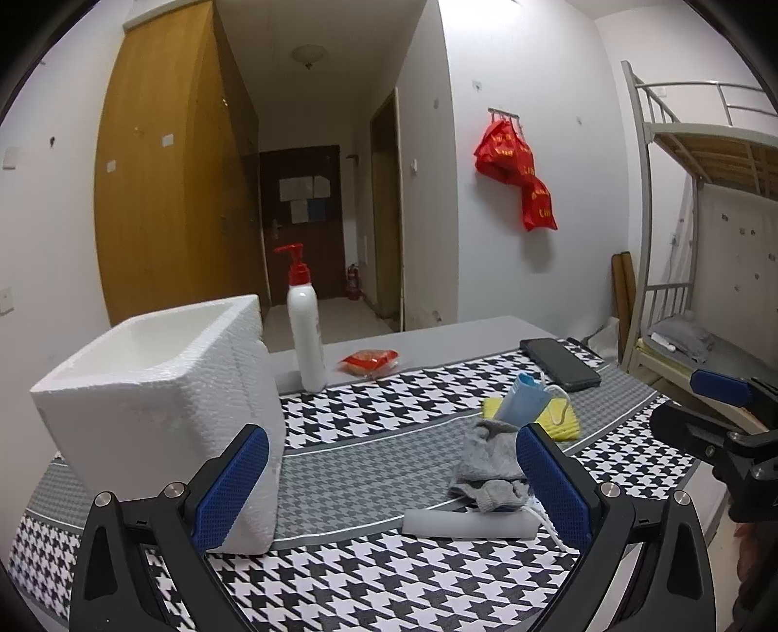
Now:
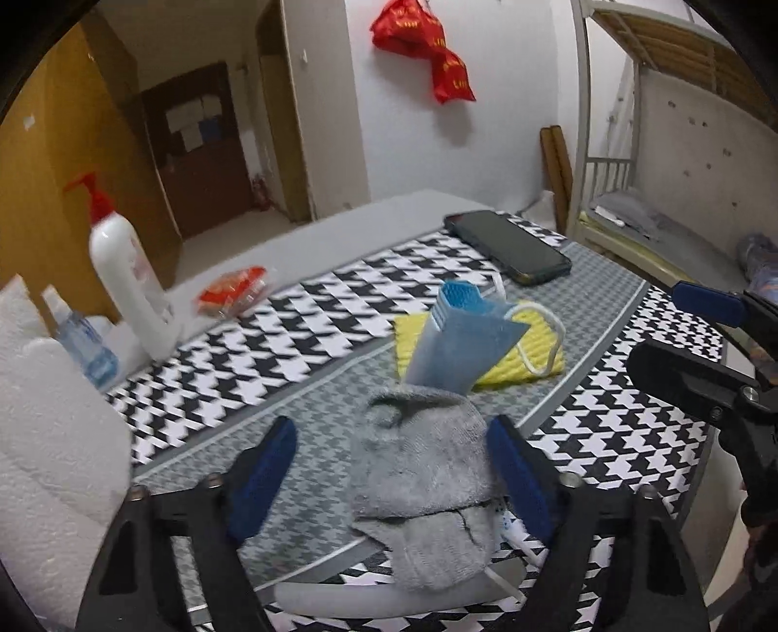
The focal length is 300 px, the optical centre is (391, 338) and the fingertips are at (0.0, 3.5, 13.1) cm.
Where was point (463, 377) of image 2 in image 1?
[521, 420]
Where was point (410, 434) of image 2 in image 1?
[491, 444]
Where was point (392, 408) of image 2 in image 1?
[485, 429]
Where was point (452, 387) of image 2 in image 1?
[515, 424]
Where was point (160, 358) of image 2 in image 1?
[311, 390]
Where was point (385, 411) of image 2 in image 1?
[482, 429]
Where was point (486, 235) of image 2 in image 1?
[546, 356]
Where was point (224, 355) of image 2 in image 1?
[367, 400]
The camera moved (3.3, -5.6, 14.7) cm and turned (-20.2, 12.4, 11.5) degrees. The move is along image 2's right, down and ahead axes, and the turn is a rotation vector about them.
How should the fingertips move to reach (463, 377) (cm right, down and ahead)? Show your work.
Same point in image 1: (521, 420)
Lens distortion: too large to triangulate
Depth by eye ~ 12.9 cm
Right of the camera = (x - centre x) * depth / focal length = (463 - 391) * 12.9 / 300 = 3.1 cm
Down from the camera = (y - centre y) * depth / focal length = (377 - 338) * 12.9 / 300 = 1.7 cm
From the fingertips = (right, down, depth) - fingertips = (3.1, 1.7, 12.9) - (0.0, 3.5, 13.1) = (3.1, -1.8, -0.2) cm
Between the fingers? maybe
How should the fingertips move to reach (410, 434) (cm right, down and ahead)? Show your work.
Same point in image 1: (491, 444)
Lens distortion: small
Without the rotation = (491, 444) rotated by (20.2, -12.4, -11.5) degrees = (427, 319)
Parallax in y = 319 - 434 = -115 px
Pixels from centre = 319 - 338 = -19 px
Depth = (focal length * move down - pixels from centre * move ahead) / parallax = (300 * (-5.6) - (-19) * 14.7) / (-115) = (-1680 - (-279.3)) / (-115) = -1400.7 / (-115) = 12.2 cm
Right of the camera = (x - centre x) * depth / focal length = (410 - 391) * 12.2 / 300 = 0.8 cm
Down from the camera = (y - centre y) * depth / focal length = (434 - 338) * 12.2 / 300 = 3.9 cm
From the fingertips = (right, down, depth) - fingertips = (0.8, 3.9, 12.2) - (0.0, 3.5, 13.1) = (0.8, 0.4, -0.9) cm
Between the fingers? yes
